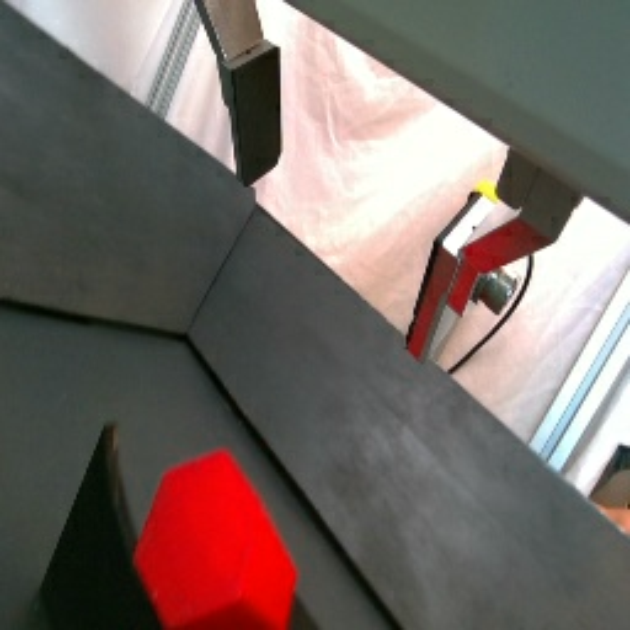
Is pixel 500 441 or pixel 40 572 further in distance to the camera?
pixel 500 441

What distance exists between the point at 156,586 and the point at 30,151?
13.30 inches

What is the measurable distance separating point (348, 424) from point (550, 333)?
0.932 feet

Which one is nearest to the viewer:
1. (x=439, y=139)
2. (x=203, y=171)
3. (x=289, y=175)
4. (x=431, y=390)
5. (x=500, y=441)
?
(x=500, y=441)

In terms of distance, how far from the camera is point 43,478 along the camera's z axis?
0.751ft

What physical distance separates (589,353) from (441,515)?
0.804ft

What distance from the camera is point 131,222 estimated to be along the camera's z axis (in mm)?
424

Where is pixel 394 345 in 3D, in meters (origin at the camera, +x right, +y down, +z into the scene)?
(0.106, 0.025, 0.467)

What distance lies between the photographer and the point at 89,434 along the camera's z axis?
27.6cm

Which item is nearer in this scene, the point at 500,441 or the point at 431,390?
the point at 500,441

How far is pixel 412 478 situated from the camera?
37.8cm

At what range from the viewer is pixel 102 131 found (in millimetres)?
406

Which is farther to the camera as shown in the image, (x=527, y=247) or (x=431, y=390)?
(x=431, y=390)

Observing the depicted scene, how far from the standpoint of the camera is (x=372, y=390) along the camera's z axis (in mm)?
434

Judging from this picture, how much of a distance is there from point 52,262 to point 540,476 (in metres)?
0.49

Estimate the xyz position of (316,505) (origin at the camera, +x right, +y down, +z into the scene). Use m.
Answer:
(0.008, 0.133, 0.362)

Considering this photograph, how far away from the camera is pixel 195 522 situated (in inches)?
5.89

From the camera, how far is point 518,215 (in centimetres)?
9.2

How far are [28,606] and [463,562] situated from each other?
31.8 centimetres

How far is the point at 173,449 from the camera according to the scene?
321mm

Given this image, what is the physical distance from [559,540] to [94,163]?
20.79 inches

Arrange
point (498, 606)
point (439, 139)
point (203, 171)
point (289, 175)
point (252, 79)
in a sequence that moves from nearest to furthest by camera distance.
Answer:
point (252, 79) < point (498, 606) < point (203, 171) < point (439, 139) < point (289, 175)

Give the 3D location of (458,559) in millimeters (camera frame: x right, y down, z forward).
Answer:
(134, 161, 338)
